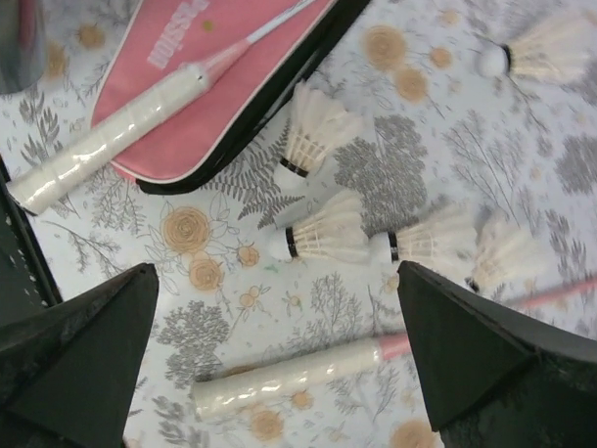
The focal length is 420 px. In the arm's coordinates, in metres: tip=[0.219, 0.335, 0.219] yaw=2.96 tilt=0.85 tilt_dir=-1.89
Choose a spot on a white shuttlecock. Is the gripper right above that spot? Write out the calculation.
White shuttlecock: pixel (325, 127)
Going straight down, the gripper lands at: (241, 231)
Error right in the image ≈ 0.062 m
Error up in the image ≈ 0.082 m
Image right, in the arm's axes = (cos(yaw), sin(yaw)) = (cos(2.96), sin(2.96)) = (-0.984, 0.181)
Image up, in the arm's axes = (-sin(yaw), cos(yaw)) = (-0.181, -0.984)
Move = error right × image right + error up × image up = 0.062 × (-0.984, 0.181) + 0.082 × (-0.181, -0.984) = (-0.076, -0.069) m
Target = tip + move = (0.219, 0.335) + (-0.076, -0.069) = (0.143, 0.266) m
Length of the move = √((-0.076)² + (-0.069)²) = 0.103 m
Lined up (within 0.02 m)? 0.103 ≥ 0.02, so no
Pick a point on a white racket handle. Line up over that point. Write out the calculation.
White racket handle: pixel (54, 178)
Going straight down, the gripper lands at: (241, 231)
Error right in the image ≈ -0.135 m
Error up in the image ≈ 0.042 m
Image right, in the arm's axes = (cos(yaw), sin(yaw)) = (cos(2.96), sin(2.96)) = (-0.984, 0.181)
Image up, in the arm's axes = (-sin(yaw), cos(yaw)) = (-0.181, -0.984)
Move = error right × image right + error up × image up = -0.135 × (-0.984, 0.181) + 0.042 × (-0.181, -0.984) = (0.125, -0.066) m
Target = tip + move = (0.219, 0.335) + (0.125, -0.066) = (0.344, 0.269) m
Length of the move = √(0.125² + (-0.066)²) = 0.141 m
Lined up before the move (within 0.02 m)? 0.141 ≥ 0.02, so no
